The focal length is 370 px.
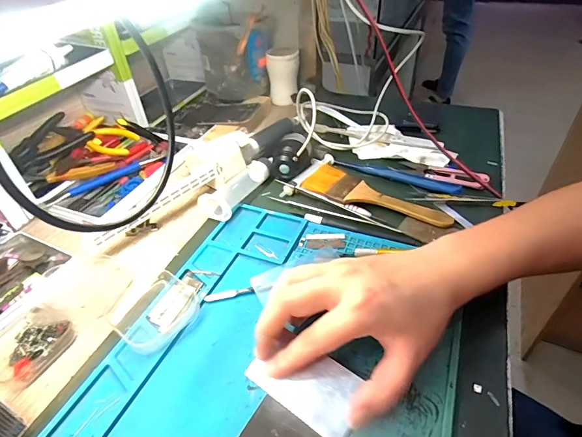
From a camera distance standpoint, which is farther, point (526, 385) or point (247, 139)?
point (526, 385)

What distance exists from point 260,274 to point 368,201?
0.487 feet

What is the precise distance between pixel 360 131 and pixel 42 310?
42.6 cm

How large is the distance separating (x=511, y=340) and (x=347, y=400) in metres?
1.01

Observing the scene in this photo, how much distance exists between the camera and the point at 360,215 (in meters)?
0.39

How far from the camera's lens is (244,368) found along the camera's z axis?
0.907ft

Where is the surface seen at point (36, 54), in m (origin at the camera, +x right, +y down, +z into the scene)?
(-0.286, -0.184, 0.414)

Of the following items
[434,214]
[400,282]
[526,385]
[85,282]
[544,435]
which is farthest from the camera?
[526,385]

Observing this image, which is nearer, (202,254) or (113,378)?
(113,378)

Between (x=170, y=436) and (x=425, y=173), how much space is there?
374 millimetres

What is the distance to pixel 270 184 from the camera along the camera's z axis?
44.9 cm

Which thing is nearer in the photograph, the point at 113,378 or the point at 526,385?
the point at 113,378

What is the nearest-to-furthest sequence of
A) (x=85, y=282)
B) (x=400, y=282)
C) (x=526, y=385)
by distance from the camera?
1. (x=400, y=282)
2. (x=85, y=282)
3. (x=526, y=385)

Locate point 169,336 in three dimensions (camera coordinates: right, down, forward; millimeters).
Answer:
(-97, 94, 295)

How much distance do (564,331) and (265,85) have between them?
1025 mm

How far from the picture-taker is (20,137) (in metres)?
0.48

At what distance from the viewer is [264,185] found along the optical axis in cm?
45.1

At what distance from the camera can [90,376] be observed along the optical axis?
0.908 ft

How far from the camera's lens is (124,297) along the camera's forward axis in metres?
0.33

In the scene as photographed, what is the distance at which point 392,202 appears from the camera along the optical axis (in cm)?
40.1

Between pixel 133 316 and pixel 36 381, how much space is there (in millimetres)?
80

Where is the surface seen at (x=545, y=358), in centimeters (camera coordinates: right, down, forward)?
(71.1, 39.1, 102.9)

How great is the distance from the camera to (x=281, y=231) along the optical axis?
0.38 metres
